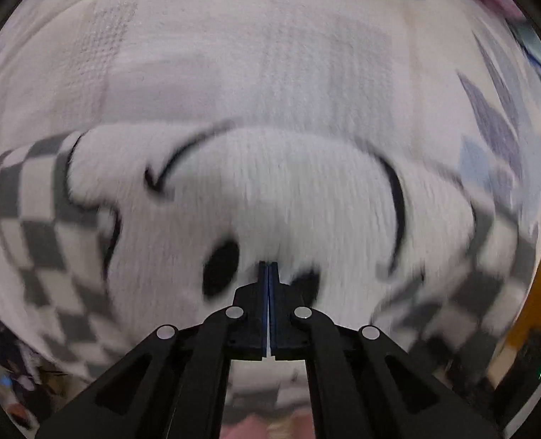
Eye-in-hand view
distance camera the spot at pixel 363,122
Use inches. 5.7 in
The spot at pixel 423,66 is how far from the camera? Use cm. 13.3 cm
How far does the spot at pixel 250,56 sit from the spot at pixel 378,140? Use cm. 11.5 cm
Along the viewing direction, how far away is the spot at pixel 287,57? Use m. 0.125 m
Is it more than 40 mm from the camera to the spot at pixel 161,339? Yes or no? yes
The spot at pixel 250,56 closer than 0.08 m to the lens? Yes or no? no
